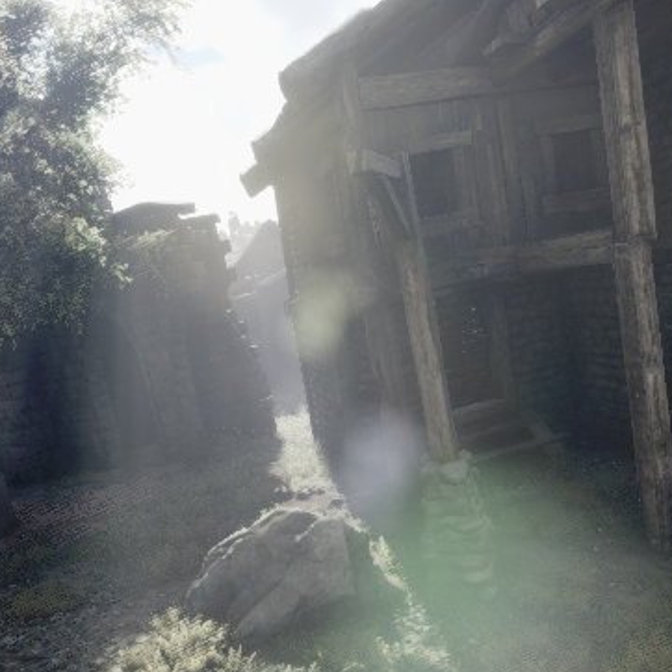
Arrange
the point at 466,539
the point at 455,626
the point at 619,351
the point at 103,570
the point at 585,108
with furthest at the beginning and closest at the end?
the point at 619,351 > the point at 585,108 > the point at 103,570 > the point at 466,539 > the point at 455,626

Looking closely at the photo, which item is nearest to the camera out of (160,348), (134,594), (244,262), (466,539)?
(466,539)

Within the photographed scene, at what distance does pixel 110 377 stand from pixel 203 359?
3.45 meters

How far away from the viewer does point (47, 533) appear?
11106mm

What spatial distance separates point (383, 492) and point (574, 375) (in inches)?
189

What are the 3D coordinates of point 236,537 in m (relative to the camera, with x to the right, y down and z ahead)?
(-1.22, 2.50, 7.16)

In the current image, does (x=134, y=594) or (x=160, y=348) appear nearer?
(x=134, y=594)

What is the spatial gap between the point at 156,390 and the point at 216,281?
4195mm

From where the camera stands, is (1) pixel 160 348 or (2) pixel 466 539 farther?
(1) pixel 160 348

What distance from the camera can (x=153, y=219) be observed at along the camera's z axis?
15.1 metres

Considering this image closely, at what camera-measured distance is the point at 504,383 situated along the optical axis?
39.2 ft

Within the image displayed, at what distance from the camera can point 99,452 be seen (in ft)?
55.8

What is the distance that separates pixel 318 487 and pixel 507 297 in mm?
5303

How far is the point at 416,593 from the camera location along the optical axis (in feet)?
22.7

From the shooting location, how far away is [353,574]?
693 centimetres

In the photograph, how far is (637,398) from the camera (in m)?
7.23

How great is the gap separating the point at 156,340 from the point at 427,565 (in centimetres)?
1075

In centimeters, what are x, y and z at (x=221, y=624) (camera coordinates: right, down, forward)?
(-125, 318, 629)

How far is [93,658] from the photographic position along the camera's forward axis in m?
6.50

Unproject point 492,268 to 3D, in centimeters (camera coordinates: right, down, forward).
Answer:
(244, -102, 931)

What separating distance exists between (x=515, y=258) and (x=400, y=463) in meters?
3.66

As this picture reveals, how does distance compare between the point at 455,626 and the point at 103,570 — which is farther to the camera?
the point at 103,570

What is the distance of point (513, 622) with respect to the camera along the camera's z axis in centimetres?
625
